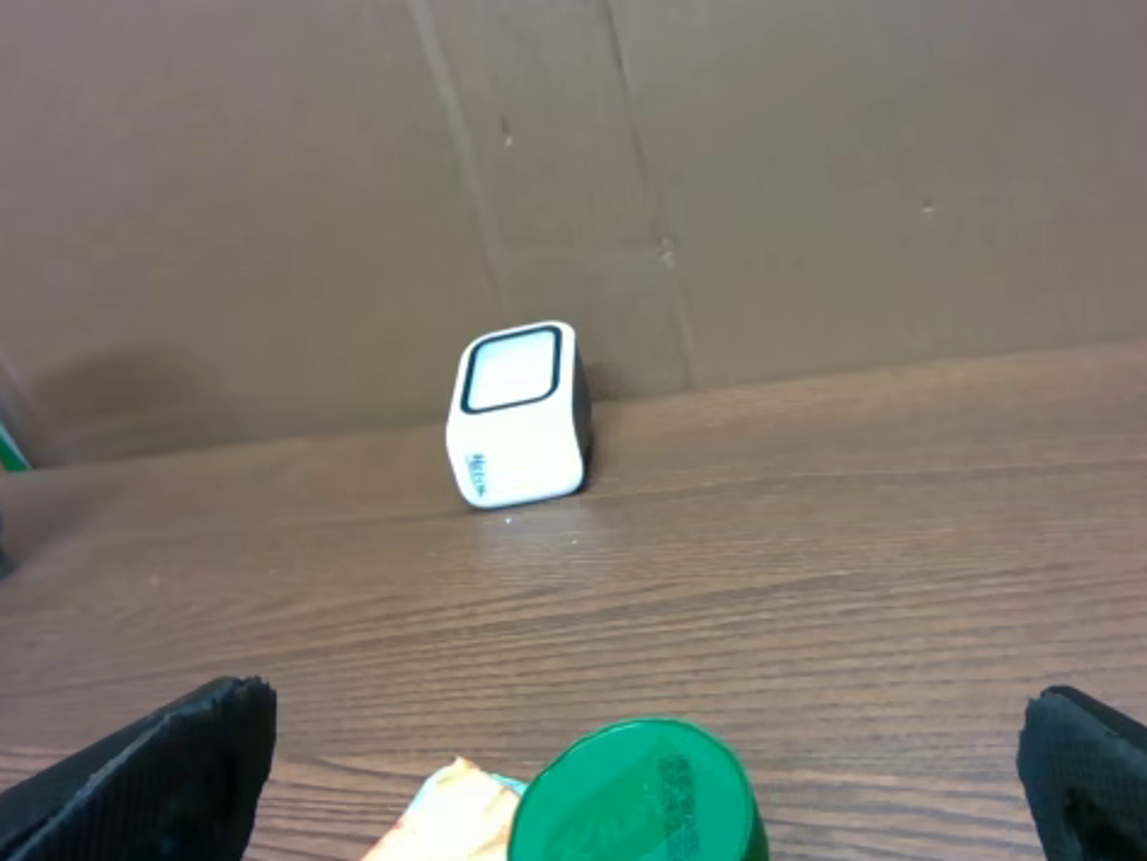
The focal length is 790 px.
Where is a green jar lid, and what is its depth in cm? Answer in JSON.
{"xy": [638, 804], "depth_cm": 20.4}
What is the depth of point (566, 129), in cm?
58.0
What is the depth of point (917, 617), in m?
0.356
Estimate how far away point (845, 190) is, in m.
0.554
